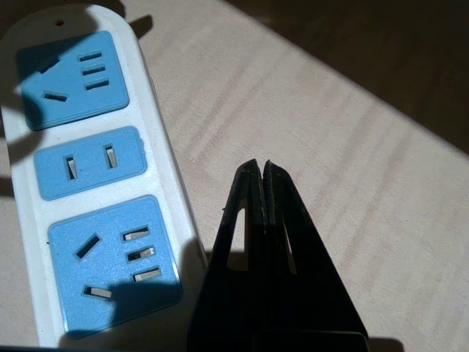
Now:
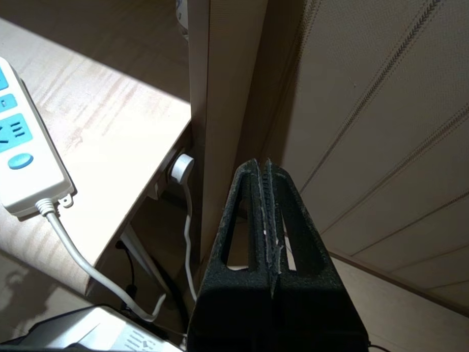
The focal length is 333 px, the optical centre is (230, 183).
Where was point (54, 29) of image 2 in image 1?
out of view
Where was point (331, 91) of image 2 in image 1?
out of view
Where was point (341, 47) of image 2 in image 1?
out of view
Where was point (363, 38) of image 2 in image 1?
out of view
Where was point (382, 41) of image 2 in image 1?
out of view
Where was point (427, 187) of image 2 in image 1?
out of view
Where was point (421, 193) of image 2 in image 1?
out of view
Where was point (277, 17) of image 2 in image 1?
out of view
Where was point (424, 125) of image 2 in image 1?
out of view
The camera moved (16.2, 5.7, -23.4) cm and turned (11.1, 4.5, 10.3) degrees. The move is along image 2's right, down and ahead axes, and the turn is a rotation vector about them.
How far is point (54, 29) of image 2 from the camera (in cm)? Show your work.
Same point in image 1: out of view, so can't triangulate
Depth ≈ 40.7 cm
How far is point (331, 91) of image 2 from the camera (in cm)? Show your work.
Same point in image 1: out of view, so can't triangulate
Depth ≈ 56.7 cm
